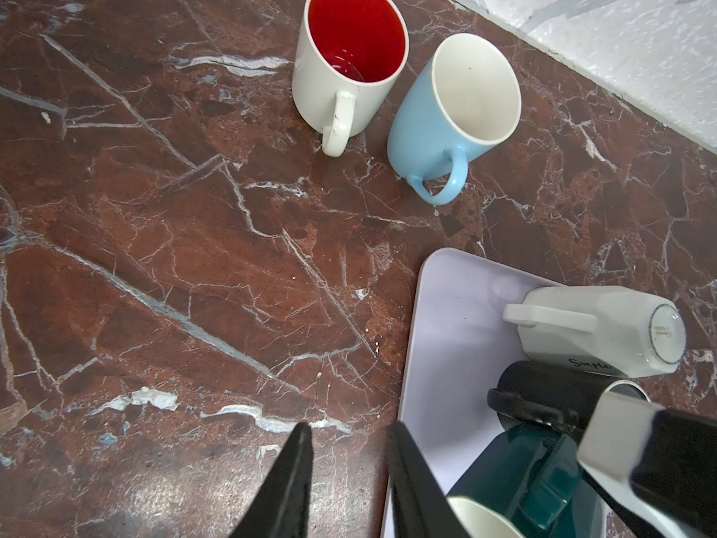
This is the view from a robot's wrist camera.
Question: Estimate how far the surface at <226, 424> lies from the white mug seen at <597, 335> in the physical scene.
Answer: 319 mm

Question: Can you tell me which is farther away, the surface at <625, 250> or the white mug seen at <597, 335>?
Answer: The surface at <625, 250>

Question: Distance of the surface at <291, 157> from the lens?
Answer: 283 mm

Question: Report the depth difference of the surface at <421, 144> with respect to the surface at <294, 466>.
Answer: 183 mm

